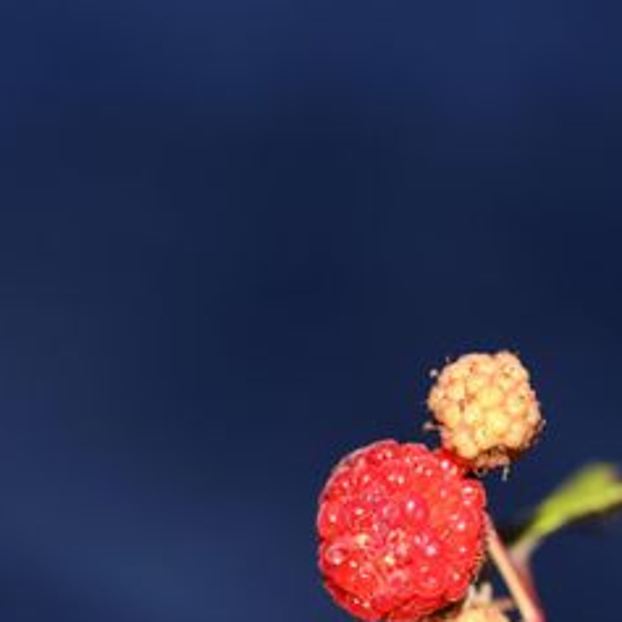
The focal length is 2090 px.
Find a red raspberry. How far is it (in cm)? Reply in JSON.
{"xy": [400, 531], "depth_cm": 17.0}
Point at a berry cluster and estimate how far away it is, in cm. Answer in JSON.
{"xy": [429, 568], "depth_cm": 17.2}
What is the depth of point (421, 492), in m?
0.174
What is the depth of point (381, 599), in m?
0.173
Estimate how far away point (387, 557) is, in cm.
17.2
